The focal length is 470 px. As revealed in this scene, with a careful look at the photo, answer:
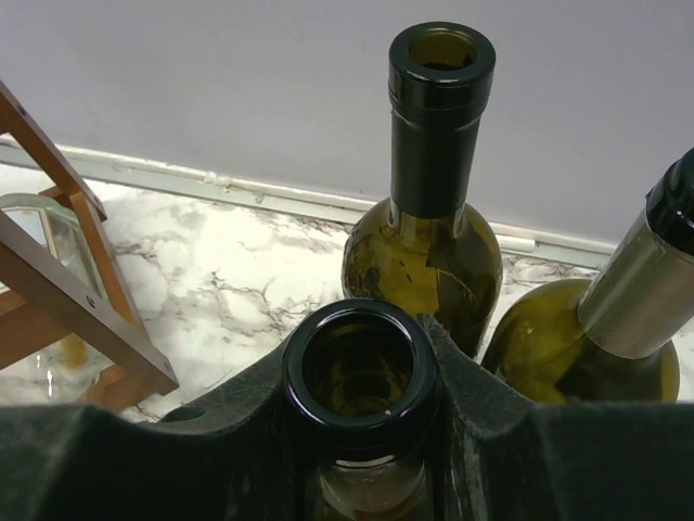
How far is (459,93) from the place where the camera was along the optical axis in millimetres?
122

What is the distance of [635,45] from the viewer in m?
0.279

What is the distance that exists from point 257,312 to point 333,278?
0.073 m

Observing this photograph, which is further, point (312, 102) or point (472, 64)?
point (312, 102)

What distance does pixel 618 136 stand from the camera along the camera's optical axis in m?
0.336

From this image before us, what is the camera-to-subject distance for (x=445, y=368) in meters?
0.095

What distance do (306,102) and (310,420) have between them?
0.369 meters

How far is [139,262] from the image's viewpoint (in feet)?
1.512

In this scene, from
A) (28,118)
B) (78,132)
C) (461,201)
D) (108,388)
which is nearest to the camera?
(461,201)

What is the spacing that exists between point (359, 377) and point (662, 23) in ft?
0.964

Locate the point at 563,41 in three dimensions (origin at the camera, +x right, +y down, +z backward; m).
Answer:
(0.140, -0.142, -0.292)

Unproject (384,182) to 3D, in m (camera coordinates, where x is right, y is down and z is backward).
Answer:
(0.037, -0.075, -0.456)

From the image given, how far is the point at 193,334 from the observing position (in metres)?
0.414

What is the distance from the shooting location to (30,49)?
1.455 feet

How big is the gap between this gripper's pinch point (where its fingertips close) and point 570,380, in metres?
0.075

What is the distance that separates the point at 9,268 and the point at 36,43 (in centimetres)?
30.0

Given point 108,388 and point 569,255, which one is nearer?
point 108,388

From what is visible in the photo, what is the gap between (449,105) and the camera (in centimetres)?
12.5

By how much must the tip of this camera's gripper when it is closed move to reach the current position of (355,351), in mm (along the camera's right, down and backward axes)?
(-7, 1, 38)

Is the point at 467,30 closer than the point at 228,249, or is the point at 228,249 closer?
the point at 467,30

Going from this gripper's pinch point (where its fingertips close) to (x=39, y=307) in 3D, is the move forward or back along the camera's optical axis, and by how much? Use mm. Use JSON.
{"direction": "forward", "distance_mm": 113}

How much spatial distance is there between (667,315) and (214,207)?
1.438 ft

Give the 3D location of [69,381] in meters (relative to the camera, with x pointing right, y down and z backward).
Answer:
(-0.221, 0.097, -0.395)

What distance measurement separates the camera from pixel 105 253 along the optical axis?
1.373 feet

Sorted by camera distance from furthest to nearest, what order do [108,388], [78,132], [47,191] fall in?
1. [78,132]
2. [47,191]
3. [108,388]

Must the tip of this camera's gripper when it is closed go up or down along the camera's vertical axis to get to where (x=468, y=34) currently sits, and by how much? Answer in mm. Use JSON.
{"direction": "up", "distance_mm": 83}

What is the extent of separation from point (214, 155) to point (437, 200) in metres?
0.388
